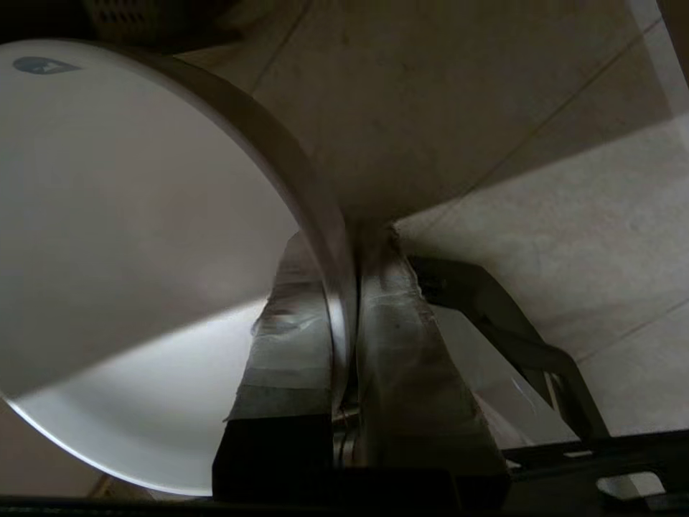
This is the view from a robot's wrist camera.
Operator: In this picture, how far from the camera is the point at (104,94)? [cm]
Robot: 13.0 cm.
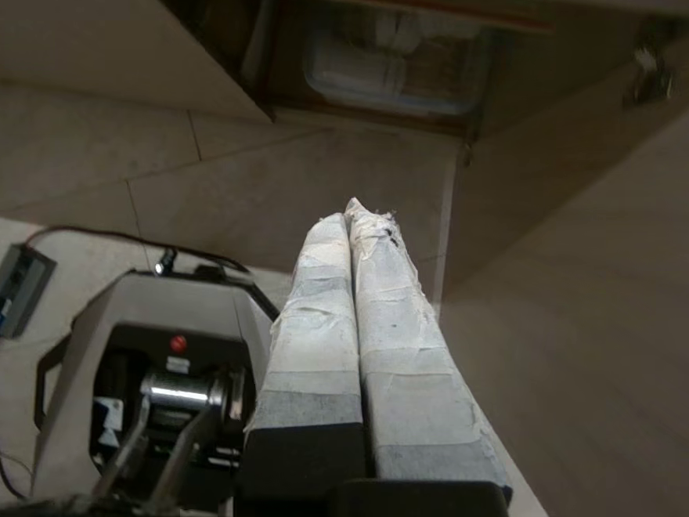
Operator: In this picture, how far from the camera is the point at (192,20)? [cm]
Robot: 49.6 cm.
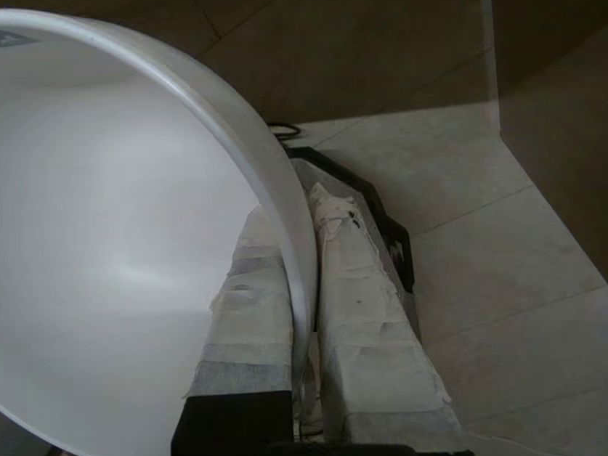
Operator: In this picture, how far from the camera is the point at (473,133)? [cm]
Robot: 113.9 cm.
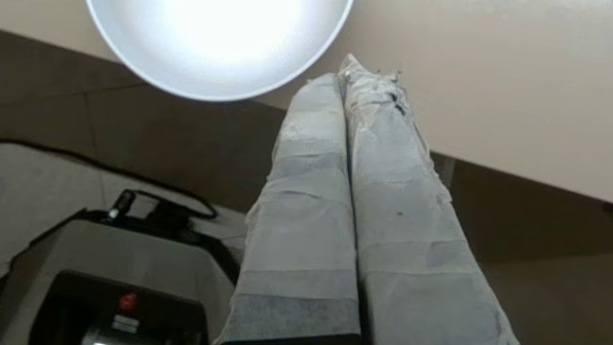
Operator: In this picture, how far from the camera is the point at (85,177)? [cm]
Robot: 132.3 cm.
